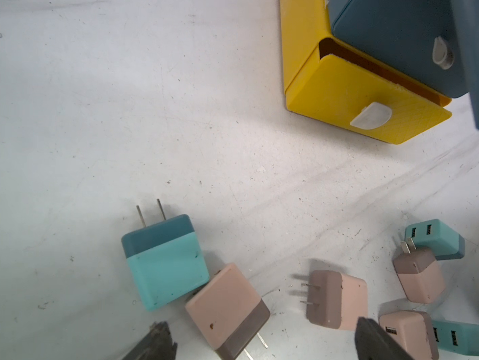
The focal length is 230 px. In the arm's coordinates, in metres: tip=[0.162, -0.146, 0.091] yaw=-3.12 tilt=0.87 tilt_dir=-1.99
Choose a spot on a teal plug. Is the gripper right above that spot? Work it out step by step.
Teal plug: at (165, 259)
Spot straight below the gripper: (216, 310)
Offset right in the image ~ -0.033 m
Offset up in the image ~ 0.029 m
Image right, in the arm's axes = (cos(yaw), sin(yaw)) = (cos(-3.12), sin(-3.12)) = (-1.000, -0.022)
Image up, in the arm's axes = (-sin(yaw), cos(yaw)) = (0.022, -1.000)
Move = offset right * image right + offset up * image up = -0.033 * (-1.000, -0.022) + 0.029 * (0.022, -1.000) = (0.034, -0.028) m
Goal = tip + move = (0.162, -0.146) + (0.034, -0.028) = (0.196, -0.174) m
Length of the move = sqrt(0.034**2 + (-0.028)**2) = 0.044 m
Lined up (within 0.02 m)? 0.044 >= 0.02, so no
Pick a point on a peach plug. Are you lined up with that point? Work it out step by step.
Peach plug: at (226, 313)
Spot straight below the gripper: (216, 310)
Offset right in the image ~ 0.007 m
Offset up in the image ~ -0.001 m
Image right, in the arm's axes = (cos(yaw), sin(yaw)) = (cos(-3.12), sin(-3.12)) = (-1.000, -0.022)
Image up, in the arm's axes = (-sin(yaw), cos(yaw)) = (0.022, -1.000)
Move = offset right * image right + offset up * image up = 0.007 * (-1.000, -0.022) + (-0.001) * (0.022, -1.000) = (-0.007, 0.001) m
Goal = tip + move = (0.162, -0.146) + (-0.007, 0.001) = (0.155, -0.145) m
Length of the move = sqrt((-0.007)**2 + 0.001**2) = 0.007 m
Lined up (within 0.02 m)? 0.007 < 0.02, so yes
